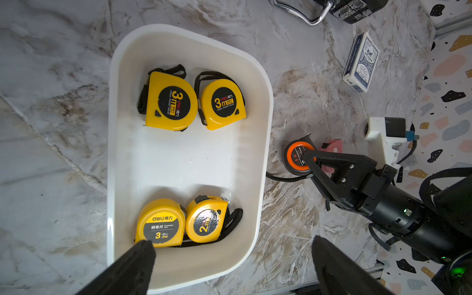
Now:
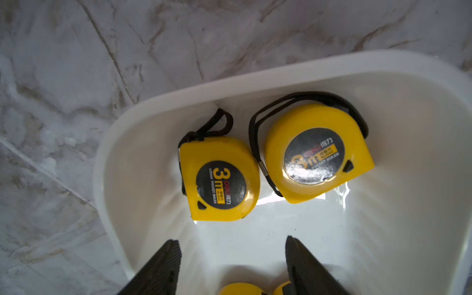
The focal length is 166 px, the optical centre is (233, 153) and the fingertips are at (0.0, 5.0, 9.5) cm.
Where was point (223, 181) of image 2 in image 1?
[177, 100]
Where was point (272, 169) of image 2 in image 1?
[204, 103]
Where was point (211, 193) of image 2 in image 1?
[167, 106]
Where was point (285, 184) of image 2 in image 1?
[209, 113]
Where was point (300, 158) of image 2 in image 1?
[218, 100]
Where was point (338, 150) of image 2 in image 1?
[234, 102]
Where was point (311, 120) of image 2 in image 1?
[225, 83]
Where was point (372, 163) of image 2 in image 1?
[246, 115]
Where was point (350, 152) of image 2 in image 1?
[238, 105]
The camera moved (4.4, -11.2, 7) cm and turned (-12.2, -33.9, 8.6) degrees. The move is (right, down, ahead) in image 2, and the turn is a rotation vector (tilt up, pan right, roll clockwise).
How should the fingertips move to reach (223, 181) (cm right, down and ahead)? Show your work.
Same point in image 1: (177, 100)
Lens distortion: small
Corrected for the turn = (177, 100) rotated by (12.2, 33.9, -8.6) degrees = (267, 62)
Parallax in y = 62 - 181 = -119 px
Pixels from centre = 62 - 153 = -91 px
Depth = (focal length * move down - pixels from centre * move ahead) / parallax = (166 * (-11.2) - (-91) * 7) / (-119) = (-1859.2 - (-637)) / (-119) = -1222.2 / (-119) = 10.3 cm
Right of the camera = (x - centre x) * depth / focal length = (223 - 233) * 10.3 / 166 = -0.6 cm
Down from the camera = (y - centre y) * depth / focal length = (181 - 153) * 10.3 / 166 = 1.7 cm
Offset = (right, down, depth) - fingertips = (-0.6, 1.7, 10.3) - (0.0, 5.0, 9.5) = (-0.6, -3.3, 0.8) cm
Between the fingers? no
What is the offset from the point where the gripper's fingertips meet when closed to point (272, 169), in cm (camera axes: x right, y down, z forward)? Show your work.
Same point in image 1: (204, 103)
Lens distortion: small
Corrected for the turn = (204, 103) rotated by (12.2, 33.9, -8.6) degrees = (297, 53)
Parallax in y = 53 - 169 = -116 px
Pixels from centre = 53 - 153 = -100 px
Depth = (focal length * move down - pixels from centre * move ahead) / parallax = (166 * (-11.2) - (-100) * 7) / (-116) = (-1859.2 - (-700)) / (-116) = -1159.2 / (-116) = 10.0 cm
Right of the camera = (x - centre x) * depth / focal length = (272 - 233) * 10.0 / 166 = 2.3 cm
Down from the camera = (y - centre y) * depth / focal length = (169 - 153) * 10.0 / 166 = 1.0 cm
Offset = (right, down, depth) - fingertips = (2.3, 1.0, 10.0) - (0.0, 5.0, 9.5) = (2.3, -4.0, 0.5) cm
Between the fingers? no
